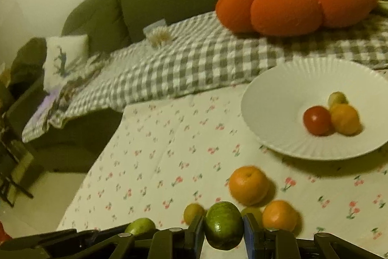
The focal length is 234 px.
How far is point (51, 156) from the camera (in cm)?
97.3
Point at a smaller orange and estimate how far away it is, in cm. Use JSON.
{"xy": [279, 215], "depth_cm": 19.6}
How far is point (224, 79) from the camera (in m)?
0.41
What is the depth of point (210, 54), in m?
0.42
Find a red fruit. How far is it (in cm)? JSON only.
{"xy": [317, 120], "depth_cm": 25.1}
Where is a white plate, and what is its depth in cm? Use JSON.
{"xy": [274, 97], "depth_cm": 31.2}
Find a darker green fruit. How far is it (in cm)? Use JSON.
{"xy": [223, 225], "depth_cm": 12.6}
